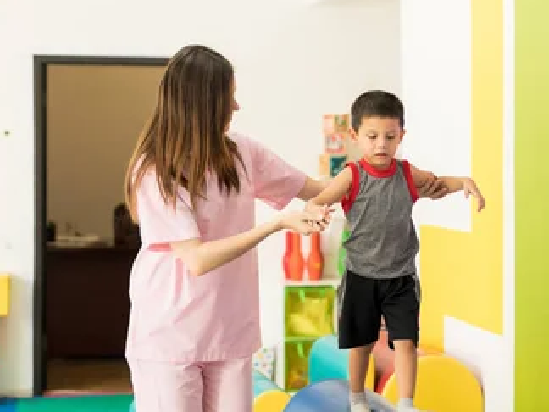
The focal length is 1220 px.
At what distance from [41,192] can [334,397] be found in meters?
3.79

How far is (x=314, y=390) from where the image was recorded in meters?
4.35

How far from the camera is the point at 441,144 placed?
215 inches

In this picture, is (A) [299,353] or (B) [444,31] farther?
(A) [299,353]

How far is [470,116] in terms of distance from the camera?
5093 millimetres

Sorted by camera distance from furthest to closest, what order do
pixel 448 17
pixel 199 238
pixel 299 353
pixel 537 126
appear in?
pixel 299 353, pixel 448 17, pixel 537 126, pixel 199 238

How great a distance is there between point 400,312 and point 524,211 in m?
1.08

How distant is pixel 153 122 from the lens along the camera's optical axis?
3.15m

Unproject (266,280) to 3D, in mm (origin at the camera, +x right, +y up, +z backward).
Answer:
(-47, -470, -7750)

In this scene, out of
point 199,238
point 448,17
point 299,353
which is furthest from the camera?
point 299,353

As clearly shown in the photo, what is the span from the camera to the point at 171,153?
10.1 ft

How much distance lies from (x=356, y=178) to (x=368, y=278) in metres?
0.30

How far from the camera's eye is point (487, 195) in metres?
4.88

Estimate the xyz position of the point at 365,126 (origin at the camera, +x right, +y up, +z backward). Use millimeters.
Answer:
(262, 231, -3535)

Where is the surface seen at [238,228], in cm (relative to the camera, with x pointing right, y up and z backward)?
(-10, -6, -321)

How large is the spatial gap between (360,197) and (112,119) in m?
6.92

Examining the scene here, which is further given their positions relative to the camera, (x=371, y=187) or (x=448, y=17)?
(x=448, y=17)

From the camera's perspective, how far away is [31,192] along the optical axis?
750 cm

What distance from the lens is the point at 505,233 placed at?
471 cm

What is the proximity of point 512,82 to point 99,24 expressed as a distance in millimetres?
3550

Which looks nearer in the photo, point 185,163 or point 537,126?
point 185,163

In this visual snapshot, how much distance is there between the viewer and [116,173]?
10.3 m

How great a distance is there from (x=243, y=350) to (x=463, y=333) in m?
2.22
